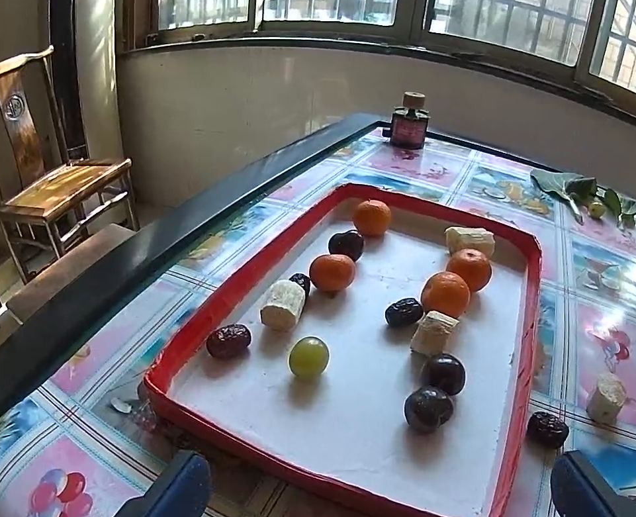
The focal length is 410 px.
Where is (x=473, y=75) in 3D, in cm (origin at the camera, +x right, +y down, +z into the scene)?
(46.8, -61.2, 116.1)

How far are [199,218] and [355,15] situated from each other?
1343mm

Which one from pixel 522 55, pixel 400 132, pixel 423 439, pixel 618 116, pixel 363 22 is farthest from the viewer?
pixel 363 22

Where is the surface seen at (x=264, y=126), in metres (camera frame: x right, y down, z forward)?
(-0.224, -0.531, 1.575)

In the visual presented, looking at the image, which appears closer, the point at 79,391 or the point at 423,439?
the point at 423,439

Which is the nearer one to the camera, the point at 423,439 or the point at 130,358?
the point at 423,439

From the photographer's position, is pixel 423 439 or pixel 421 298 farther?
pixel 421 298

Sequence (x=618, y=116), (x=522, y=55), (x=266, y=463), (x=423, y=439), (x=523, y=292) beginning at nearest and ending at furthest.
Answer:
(x=266, y=463)
(x=423, y=439)
(x=523, y=292)
(x=618, y=116)
(x=522, y=55)

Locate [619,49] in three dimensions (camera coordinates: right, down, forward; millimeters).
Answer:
(1006, -824, 1031)

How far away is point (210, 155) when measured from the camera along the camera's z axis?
1750 millimetres

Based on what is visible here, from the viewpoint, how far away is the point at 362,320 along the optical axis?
28.4cm

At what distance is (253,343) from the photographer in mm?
265

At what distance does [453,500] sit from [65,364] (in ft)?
0.886

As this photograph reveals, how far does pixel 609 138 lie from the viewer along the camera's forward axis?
3.393 feet

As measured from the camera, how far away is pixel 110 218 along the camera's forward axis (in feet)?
5.400

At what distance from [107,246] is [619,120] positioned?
1500mm

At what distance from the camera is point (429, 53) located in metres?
1.190

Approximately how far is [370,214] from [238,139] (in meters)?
1.421

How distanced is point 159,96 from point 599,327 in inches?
74.81

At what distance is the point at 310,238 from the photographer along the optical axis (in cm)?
36.8

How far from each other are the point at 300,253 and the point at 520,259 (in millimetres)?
205

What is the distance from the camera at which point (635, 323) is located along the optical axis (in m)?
0.293

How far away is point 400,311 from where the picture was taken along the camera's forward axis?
0.271 m
